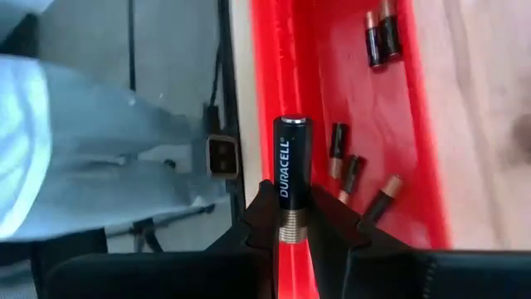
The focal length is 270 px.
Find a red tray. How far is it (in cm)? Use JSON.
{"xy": [318, 82], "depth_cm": 26.4}
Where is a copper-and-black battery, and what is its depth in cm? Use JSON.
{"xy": [387, 25], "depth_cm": 22.7}
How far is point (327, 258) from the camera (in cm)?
7.7
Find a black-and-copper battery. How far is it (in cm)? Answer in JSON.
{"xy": [292, 134], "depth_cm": 8.6}
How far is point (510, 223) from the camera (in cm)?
18.9
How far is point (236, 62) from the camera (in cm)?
32.7
